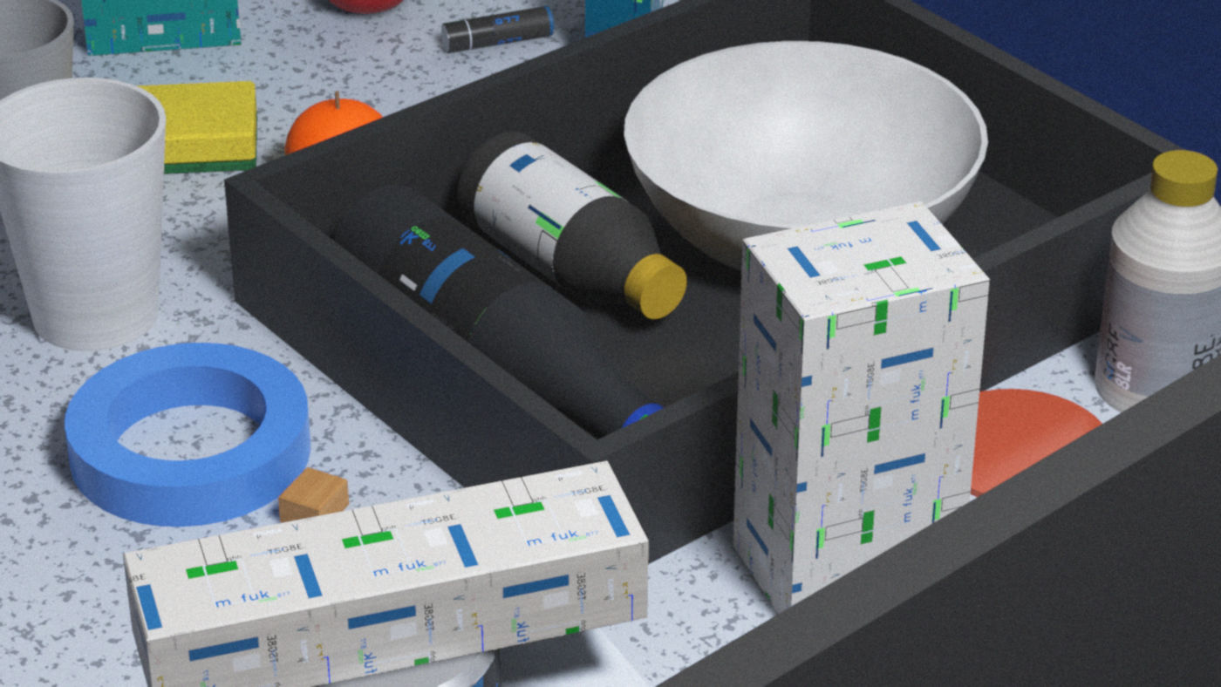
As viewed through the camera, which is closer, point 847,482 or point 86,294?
point 847,482

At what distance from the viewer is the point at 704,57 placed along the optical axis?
1.589 meters

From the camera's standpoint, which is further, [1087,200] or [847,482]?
[1087,200]

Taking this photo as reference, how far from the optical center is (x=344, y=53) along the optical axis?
5.684 feet

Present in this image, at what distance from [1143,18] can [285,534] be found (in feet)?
6.891

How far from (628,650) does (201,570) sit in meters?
0.299

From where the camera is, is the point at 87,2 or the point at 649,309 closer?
the point at 649,309

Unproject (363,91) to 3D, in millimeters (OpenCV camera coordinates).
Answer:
(-143, -146, 1697)

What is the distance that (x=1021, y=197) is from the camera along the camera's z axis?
159.7cm

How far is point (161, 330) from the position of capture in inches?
59.00

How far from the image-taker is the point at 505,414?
1333 millimetres

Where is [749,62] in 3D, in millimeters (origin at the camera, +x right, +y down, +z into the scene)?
(76, -154, 1601)

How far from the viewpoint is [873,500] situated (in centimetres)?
127.9

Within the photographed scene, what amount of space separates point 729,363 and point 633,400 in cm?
11.3

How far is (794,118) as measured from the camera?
63.35 inches

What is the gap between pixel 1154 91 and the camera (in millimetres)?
2892

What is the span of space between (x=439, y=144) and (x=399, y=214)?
0.281 feet

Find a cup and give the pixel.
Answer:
(86, 213)
